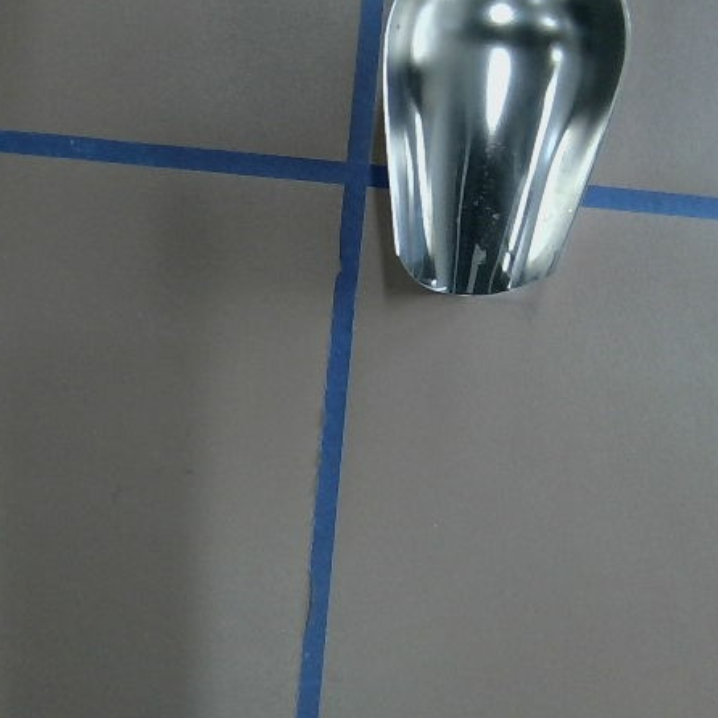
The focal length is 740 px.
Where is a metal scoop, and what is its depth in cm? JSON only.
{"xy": [506, 36], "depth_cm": 29.2}
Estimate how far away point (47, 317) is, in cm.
32.5
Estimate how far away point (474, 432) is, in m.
0.333
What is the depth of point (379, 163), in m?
0.330
